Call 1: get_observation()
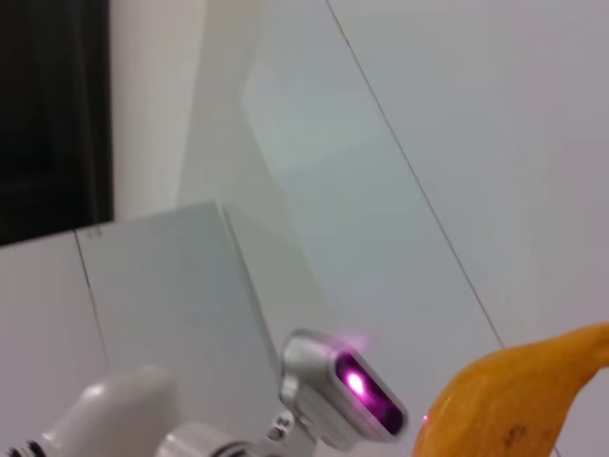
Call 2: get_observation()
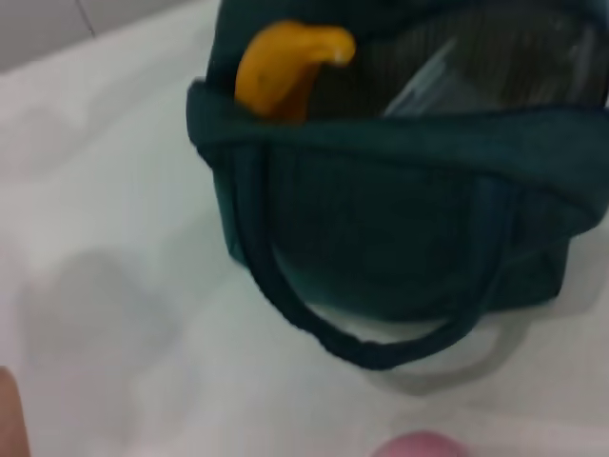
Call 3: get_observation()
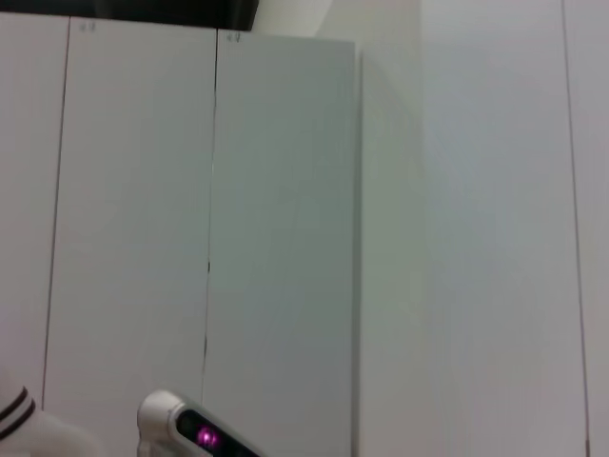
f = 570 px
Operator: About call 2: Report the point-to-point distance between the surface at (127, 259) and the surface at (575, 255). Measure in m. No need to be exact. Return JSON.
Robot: {"answer_m": 0.34}
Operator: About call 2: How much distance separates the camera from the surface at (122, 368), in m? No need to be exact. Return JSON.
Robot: {"answer_m": 0.39}
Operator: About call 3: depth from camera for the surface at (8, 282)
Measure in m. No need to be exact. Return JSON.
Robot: {"answer_m": 1.32}
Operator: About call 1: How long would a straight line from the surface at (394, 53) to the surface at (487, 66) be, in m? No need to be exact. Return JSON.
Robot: {"answer_m": 0.15}
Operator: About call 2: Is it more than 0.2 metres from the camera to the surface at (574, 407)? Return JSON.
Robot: {"answer": true}
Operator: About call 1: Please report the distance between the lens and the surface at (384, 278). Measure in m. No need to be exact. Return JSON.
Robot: {"answer_m": 0.81}
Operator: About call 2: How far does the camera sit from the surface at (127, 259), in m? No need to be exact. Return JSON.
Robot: {"answer_m": 0.46}
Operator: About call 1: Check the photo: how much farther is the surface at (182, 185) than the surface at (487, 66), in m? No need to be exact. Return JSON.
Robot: {"answer_m": 1.23}
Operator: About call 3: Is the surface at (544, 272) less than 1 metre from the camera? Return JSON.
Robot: {"answer": true}
